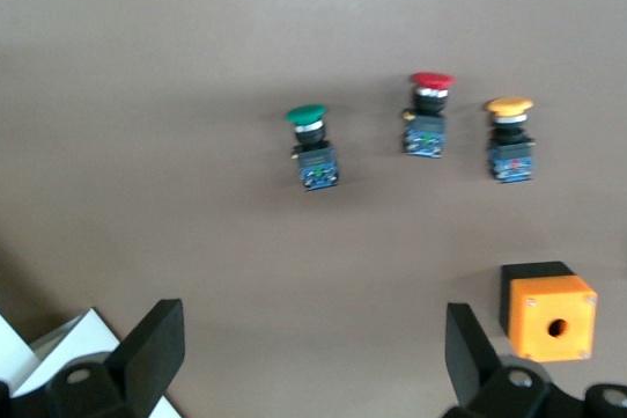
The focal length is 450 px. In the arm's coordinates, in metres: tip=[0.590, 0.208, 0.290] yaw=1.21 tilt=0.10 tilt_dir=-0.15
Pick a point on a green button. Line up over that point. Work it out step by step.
Green button: pixel (311, 151)
Going straight down, the gripper lands at: (328, 151)
Offset right in the picture ≈ -0.016 m
Offset up in the picture ≈ 0.000 m
Picture right, in the arm's axes = (cos(yaw), sin(yaw)) = (cos(1.21), sin(1.21)) = (0.353, 0.936)
Picture up, in the arm's axes = (-sin(yaw), cos(yaw)) = (-0.936, 0.353)
Move = offset right × picture right + offset up × picture up = -0.016 × (0.353, 0.936) + 0.000 × (-0.936, 0.353) = (-0.006, -0.015) m
New position = tip + move = (0.590, 0.208) + (-0.006, -0.015) = (0.584, 0.193) m
Length of the move = √((-0.006)² + (-0.015)²) = 0.016 m
Lined up to begin with (within 0.02 m)? 0.016 < 0.02, so yes
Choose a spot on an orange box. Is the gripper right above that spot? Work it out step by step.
Orange box: pixel (548, 309)
Going straight down, the gripper lands at: (328, 151)
Offset right in the picture ≈ 0.215 m
Offset up in the picture ≈ -0.158 m
Picture right, in the arm's axes = (cos(yaw), sin(yaw)) = (cos(1.21), sin(1.21)) = (0.353, 0.936)
Picture up, in the arm's axes = (-sin(yaw), cos(yaw)) = (-0.936, 0.353)
Move = offset right × picture right + offset up × picture up = 0.215 × (0.353, 0.936) + (-0.158) × (-0.936, 0.353) = (0.224, 0.145) m
New position = tip + move = (0.590, 0.208) + (0.224, 0.145) = (0.814, 0.353) m
Length of the move = √(0.224² + 0.145²) = 0.267 m
Lined up (within 0.02 m)? 0.267 ≥ 0.02, so no
